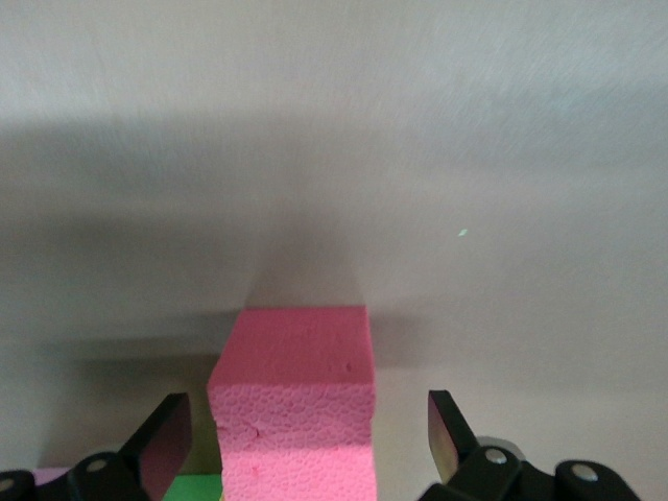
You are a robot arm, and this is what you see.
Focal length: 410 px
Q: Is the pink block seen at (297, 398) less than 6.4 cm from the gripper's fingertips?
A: yes
